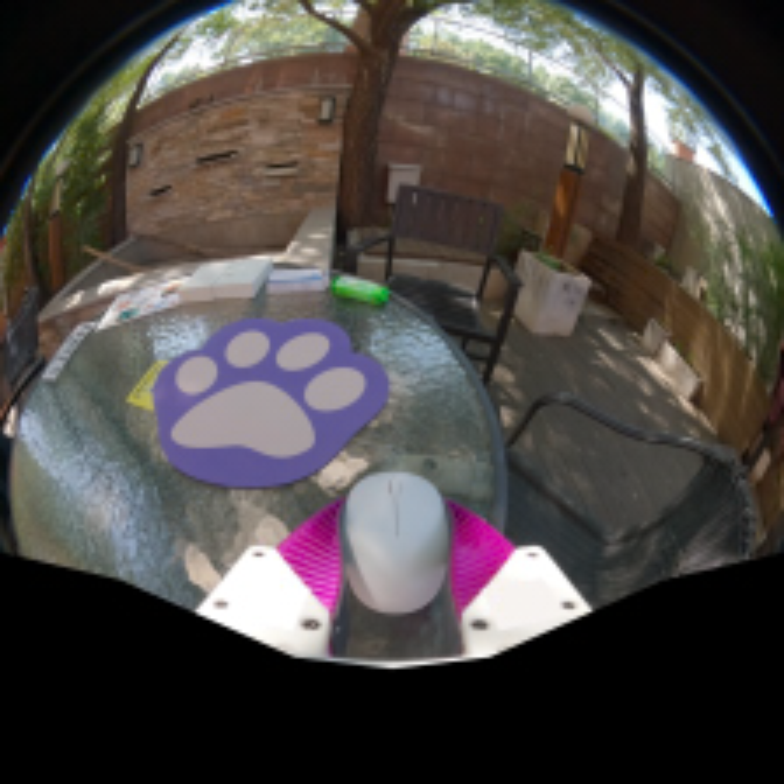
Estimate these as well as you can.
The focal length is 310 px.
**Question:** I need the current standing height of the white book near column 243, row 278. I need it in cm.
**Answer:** 3

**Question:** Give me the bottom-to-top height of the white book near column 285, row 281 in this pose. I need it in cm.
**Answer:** 2

